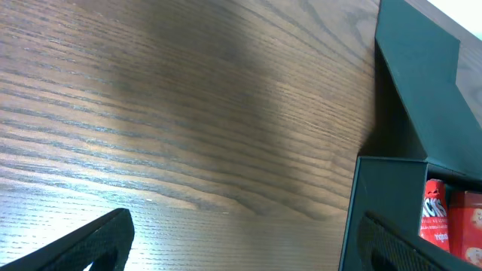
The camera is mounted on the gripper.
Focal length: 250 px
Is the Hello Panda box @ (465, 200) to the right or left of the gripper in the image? right
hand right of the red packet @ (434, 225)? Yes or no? no
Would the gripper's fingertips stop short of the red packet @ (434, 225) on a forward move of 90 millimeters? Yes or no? yes
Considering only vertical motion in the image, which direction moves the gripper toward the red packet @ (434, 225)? down
